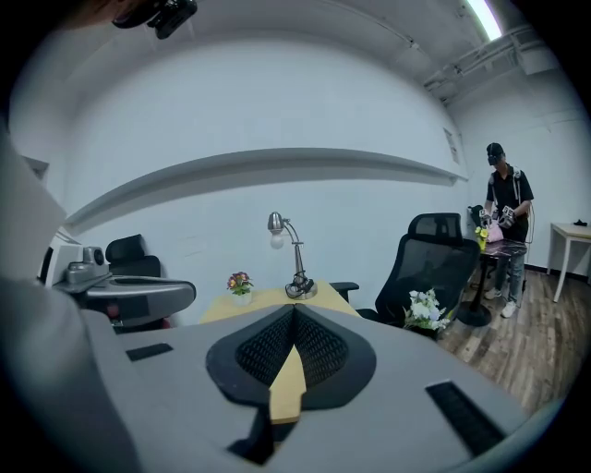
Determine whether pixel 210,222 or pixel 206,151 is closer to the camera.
Pixel 206,151

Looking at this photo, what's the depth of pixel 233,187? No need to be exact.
82 cm

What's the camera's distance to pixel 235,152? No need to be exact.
67 cm

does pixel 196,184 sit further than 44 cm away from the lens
Yes

